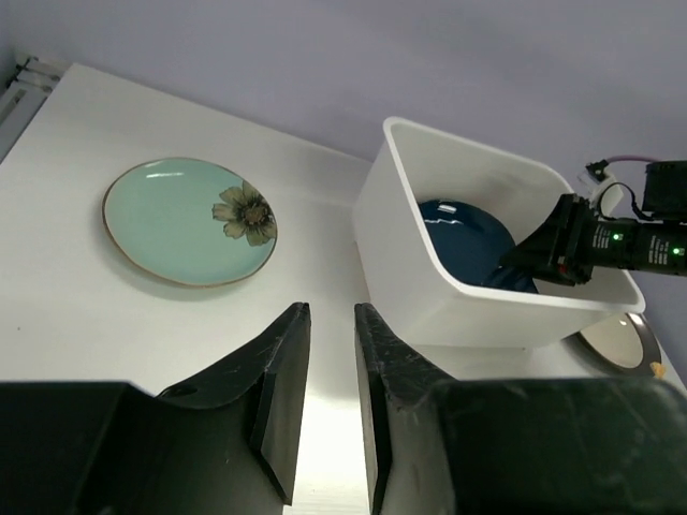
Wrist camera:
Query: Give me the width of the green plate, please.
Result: The estimated width of the green plate is 19.6 centimeters.
